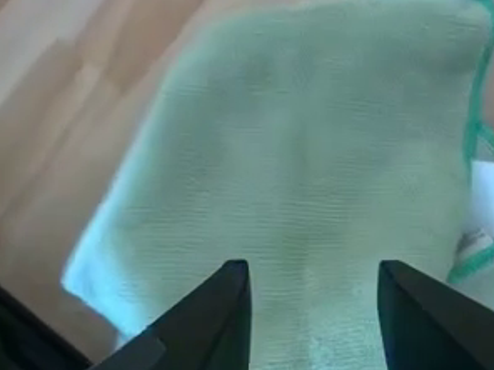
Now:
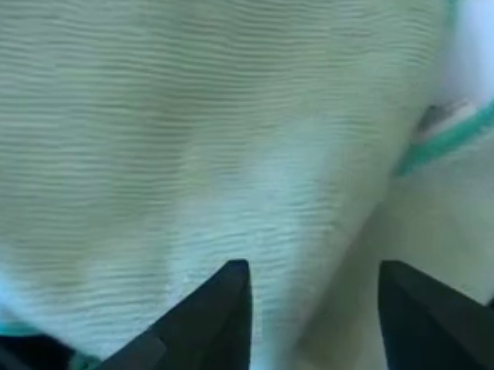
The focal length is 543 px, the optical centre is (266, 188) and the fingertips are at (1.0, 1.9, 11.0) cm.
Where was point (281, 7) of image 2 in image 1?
[361, 175]
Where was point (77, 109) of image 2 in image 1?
[237, 249]
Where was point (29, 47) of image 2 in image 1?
[206, 210]
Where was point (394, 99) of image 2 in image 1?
[438, 232]
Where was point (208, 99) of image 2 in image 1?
[318, 239]
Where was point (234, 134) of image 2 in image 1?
[337, 262]
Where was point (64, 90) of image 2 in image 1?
[227, 238]
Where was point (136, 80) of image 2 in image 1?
[273, 229]
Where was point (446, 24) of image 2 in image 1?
[466, 181]
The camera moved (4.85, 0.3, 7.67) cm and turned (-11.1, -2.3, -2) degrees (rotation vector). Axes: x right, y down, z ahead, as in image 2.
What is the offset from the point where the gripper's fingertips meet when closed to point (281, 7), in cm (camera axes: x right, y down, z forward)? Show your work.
Same point in image 1: (361, 175)
Lens distortion: small
Without the rotation = (361, 175) rotated by (11.1, 2.3, 2) degrees = (388, 71)
Shift in x = 388 - 281 = 107 px
Pixels from centre = 388 - 266 = 122 px
Depth = (focal length * move right - pixels from centre * move ahead) / shift = (543 * 4.85 - 122 * 7.67) / 107 = (2633.55 - 935.74) / 107 = 1697.81 / 107 = 15.9 cm
Right of the camera = (x - centre x) * depth / focal length = (281 - 266) * 15.9 / 543 = 0.4 cm
Down from the camera = (y - centre y) * depth / focal length = (7 - 188) * 15.9 / 543 = -5.3 cm
Offset = (right, down, depth) - fingertips = (0.4, -5.3, 15.9) - (1.0, 1.9, 11.0) = (-0.6, -7.2, 4.9) cm
Between the fingers? no
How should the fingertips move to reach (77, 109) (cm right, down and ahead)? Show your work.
Same point in image 1: (237, 249)
Lens distortion: small
Without the rotation = (237, 249) rotated by (11.1, 2.3, 2) degrees = (259, 143)
Shift in x = 259 - 77 = 182 px
Pixels from centre = 259 - 266 = -7 px
Depth = (focal length * move right - pixels from centre * move ahead) / shift = (543 * 4.85 - (-7) * 7.67) / 182 = (2633.55 - (-53.69)) / 182 = 2687.24 / 182 = 14.8 cm
Right of the camera = (x - centre x) * depth / focal length = (77 - 266) * 14.8 / 543 = -5.2 cm
Down from the camera = (y - centre y) * depth / focal length = (109 - 188) * 14.8 / 543 = -2.2 cm
Offset = (right, down, depth) - fingertips = (-5.2, -2.2, 14.8) - (1.0, 1.9, 11.0) = (-6.2, -4.1, 3.8) cm
Between the fingers? no
